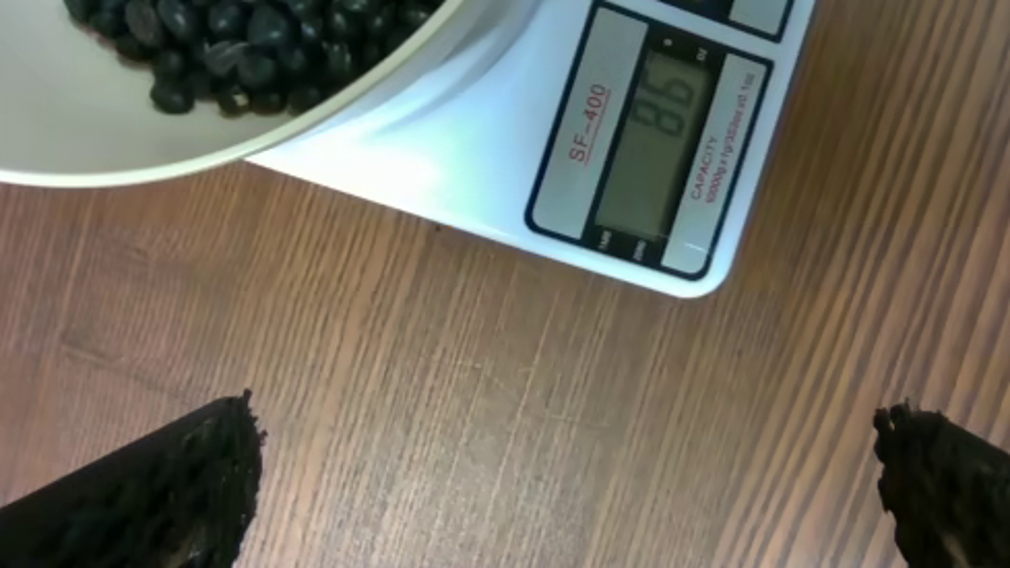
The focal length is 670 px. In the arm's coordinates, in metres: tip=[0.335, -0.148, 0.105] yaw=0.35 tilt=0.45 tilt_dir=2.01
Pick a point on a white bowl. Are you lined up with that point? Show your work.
White bowl: at (40, 116)
Going straight down, the gripper lands at: (601, 307)
Offset right in the image ≈ -0.115 m
Offset up in the image ≈ 0.050 m
Image right, in the arm's axes = (cos(yaw), sin(yaw)) = (cos(0.35), sin(0.35)) = (0.939, 0.343)
Image up, in the arm's axes = (-sin(yaw), cos(yaw)) = (-0.343, 0.939)
Move = offset right · image right + offset up · image up = -0.115 · (0.939, 0.343) + 0.050 · (-0.343, 0.939) = (-0.125, 0.008) m
New position = tip + move = (0.335, -0.148) + (-0.125, 0.008) = (0.210, -0.140) m
Length of the move = √((-0.125)² + 0.008²) = 0.125 m
Lined up (within 0.02 m)? 0.125 ≥ 0.02, so no
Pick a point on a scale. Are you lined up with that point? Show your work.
Scale: at (573, 145)
Going straight down, the gripper lands at: (601, 307)
Offset right in the image ≈ -0.008 m
Offset up in the image ≈ 0.049 m
Image right, in the arm's axes = (cos(yaw), sin(yaw)) = (cos(0.35), sin(0.35)) = (0.939, 0.343)
Image up, in the arm's axes = (-sin(yaw), cos(yaw)) = (-0.343, 0.939)
Move = offset right · image right + offset up · image up = -0.008 · (0.939, 0.343) + 0.049 · (-0.343, 0.939) = (-0.024, 0.043) m
New position = tip + move = (0.335, -0.148) + (-0.024, 0.043) = (0.311, -0.105) m
Length of the move = √((-0.024)² + 0.043²) = 0.049 m
Lined up (within 0.02 m)? 0.049 ≥ 0.02, so no
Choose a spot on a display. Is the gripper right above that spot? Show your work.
Display: at (670, 104)
Going straight down, the gripper lands at: (601, 307)
Offset right in the image ≈ 0.019 m
Offset up in the image ≈ 0.061 m
Image right, in the arm's axes = (cos(yaw), sin(yaw)) = (cos(0.35), sin(0.35)) = (0.939, 0.343)
Image up, in the arm's axes = (-sin(yaw), cos(yaw)) = (-0.343, 0.939)
Move = offset right · image right + offset up · image up = 0.019 · (0.939, 0.343) + 0.061 · (-0.343, 0.939) = (-0.003, 0.064) m
New position = tip + move = (0.335, -0.148) + (-0.003, 0.064) = (0.332, -0.084) m
Length of the move = √((-0.003)² + 0.064²) = 0.064 m
Lined up (within 0.02 m)? 0.064 ≥ 0.02, so no
